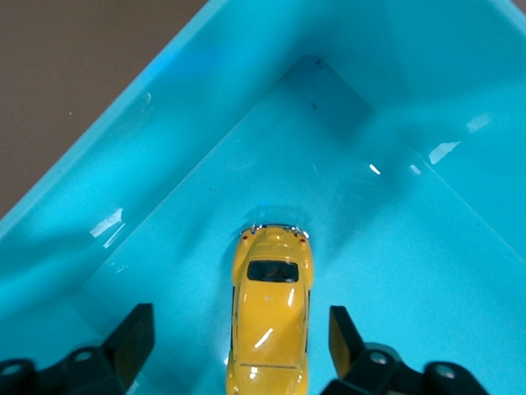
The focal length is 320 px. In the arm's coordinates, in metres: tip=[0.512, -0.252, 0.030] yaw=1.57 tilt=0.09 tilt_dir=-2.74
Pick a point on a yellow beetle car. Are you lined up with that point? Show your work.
Yellow beetle car: at (269, 317)
Where the gripper would land: (244, 311)
Error right in the image ≈ 0.014 m
Error up in the image ≈ -0.003 m
Image right, in the arm's axes = (cos(yaw), sin(yaw)) = (cos(1.57), sin(1.57)) = (0.001, 1.000)
Image up, in the arm's axes = (-sin(yaw), cos(yaw)) = (-1.000, 0.001)
Move = error right × image right + error up × image up = 0.014 × (0.001, 1.000) + (-0.003) × (-1.000, 0.001) = (0.003, 0.014) m
New position = tip + move = (0.512, -0.252) + (0.003, 0.014) = (0.515, -0.238) m
Distance to move = √(0.003² + 0.014²) = 0.014 m
Lined up (within 0.02 m)? 0.014 < 0.02, so yes
